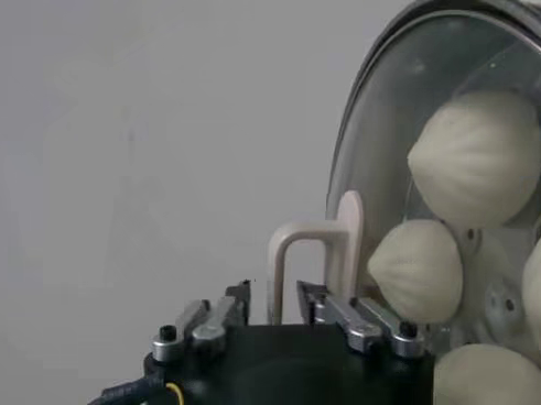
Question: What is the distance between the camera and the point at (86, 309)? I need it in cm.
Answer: Around 49.5 cm.

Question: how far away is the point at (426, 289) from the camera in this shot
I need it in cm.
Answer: The camera is 24.3 cm from the point at (426, 289).

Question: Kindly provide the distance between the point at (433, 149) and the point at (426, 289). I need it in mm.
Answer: The distance is about 96 mm.

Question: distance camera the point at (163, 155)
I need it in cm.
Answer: The point at (163, 155) sits about 50.2 cm away.

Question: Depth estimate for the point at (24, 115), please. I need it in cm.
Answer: Looks like 48.3 cm.

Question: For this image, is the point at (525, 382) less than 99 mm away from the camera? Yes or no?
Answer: no

